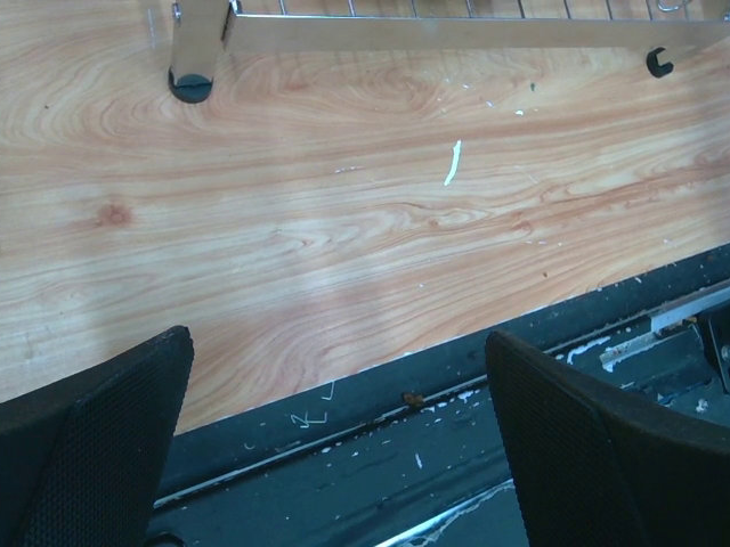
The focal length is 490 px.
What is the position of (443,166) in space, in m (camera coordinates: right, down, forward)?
(0.050, -0.069, 0.324)

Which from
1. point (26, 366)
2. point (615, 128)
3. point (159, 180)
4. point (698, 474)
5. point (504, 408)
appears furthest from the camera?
point (615, 128)

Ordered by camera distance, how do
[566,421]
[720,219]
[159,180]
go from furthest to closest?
1. [720,219]
2. [159,180]
3. [566,421]

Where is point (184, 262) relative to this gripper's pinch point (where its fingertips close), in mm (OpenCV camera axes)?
(-85, -26, 103)

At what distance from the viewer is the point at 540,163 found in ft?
1.18

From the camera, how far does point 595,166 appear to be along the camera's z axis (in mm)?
381

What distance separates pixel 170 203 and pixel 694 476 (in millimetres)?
245

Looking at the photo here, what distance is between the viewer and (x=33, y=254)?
22.4cm

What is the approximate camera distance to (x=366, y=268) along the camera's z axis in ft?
0.96

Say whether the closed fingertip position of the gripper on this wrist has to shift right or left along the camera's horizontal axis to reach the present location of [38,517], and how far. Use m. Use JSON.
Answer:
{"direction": "left", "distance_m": 0.042}

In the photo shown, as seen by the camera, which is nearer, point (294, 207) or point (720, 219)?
point (294, 207)

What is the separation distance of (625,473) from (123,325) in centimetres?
22.5

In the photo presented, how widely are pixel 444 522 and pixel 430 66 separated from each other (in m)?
0.29

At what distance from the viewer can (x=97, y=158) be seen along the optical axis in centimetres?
24.0

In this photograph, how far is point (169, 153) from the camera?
0.25 m

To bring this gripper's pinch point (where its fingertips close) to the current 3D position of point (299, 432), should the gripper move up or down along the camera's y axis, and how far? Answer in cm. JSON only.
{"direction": "down", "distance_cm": 7.1}

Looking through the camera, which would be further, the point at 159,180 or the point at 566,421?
the point at 159,180

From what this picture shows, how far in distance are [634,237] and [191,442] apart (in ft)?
1.15

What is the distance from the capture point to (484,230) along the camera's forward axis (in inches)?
13.07

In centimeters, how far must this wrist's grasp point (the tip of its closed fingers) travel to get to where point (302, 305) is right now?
13.0

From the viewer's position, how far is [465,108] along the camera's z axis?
33.6 centimetres

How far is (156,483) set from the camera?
12.1 cm

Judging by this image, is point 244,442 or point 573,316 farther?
point 573,316

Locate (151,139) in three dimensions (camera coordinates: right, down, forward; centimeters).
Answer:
(-11.2, -7.0, 25.1)

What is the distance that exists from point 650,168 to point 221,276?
349mm

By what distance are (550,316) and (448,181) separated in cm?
12.1

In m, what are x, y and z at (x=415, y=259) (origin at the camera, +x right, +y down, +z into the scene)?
(0.031, -0.009, 0.308)
